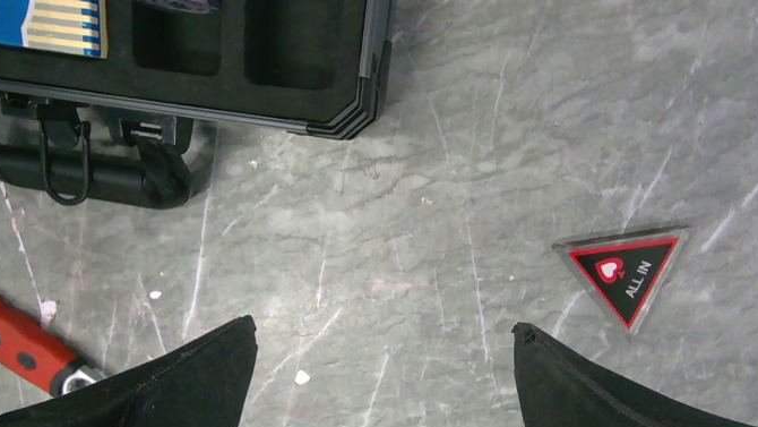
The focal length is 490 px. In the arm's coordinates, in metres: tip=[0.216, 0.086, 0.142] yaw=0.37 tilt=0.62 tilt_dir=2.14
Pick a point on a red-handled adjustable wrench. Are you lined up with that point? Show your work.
Red-handled adjustable wrench: at (8, 334)
Going straight down, the gripper lands at: (424, 240)
Gap right in the picture ≈ -0.267 m
Gap up in the picture ≈ -0.065 m
Picture right, in the arm's axes = (cos(yaw), sin(yaw)) = (cos(0.37), sin(0.37)) = (0.932, 0.362)
Picture up, in the arm's axes = (-sin(yaw), cos(yaw)) = (-0.362, 0.932)
Move = gap right * picture right + gap up * picture up = -0.267 * (0.932, 0.362) + (-0.065) * (-0.362, 0.932) = (-0.225, -0.157) m
Target = tip + move = (0.216, 0.086) + (-0.225, -0.157) = (-0.009, -0.071) m
Length of the move = sqrt((-0.225)^2 + (-0.157)^2) = 0.274 m
Lined up (within 0.02 m)? 0.274 >= 0.02, so no
